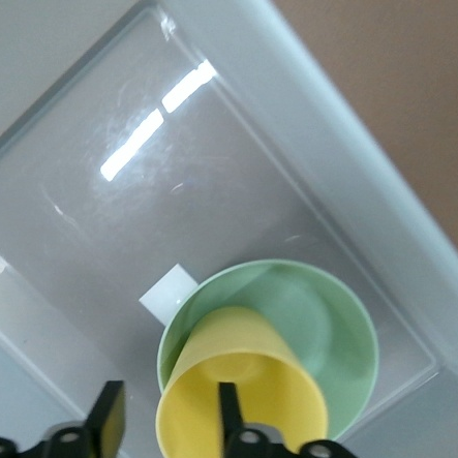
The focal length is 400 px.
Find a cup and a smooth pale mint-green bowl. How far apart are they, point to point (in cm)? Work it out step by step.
Cup: pixel (235, 345), depth ≈ 18.0 cm
Smooth pale mint-green bowl: pixel (312, 309), depth ≈ 25.1 cm
Gap across the image ≈ 5.6 cm
Depth gap = 25.1 - 18.0 = 7.1 cm
Straight-line distance = √(gap across the image² + depth gap²) = √(5.6² + 7.1²) = 9.0 cm
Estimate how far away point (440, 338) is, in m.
0.246
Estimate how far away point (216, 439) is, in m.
0.222
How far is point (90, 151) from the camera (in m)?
0.234
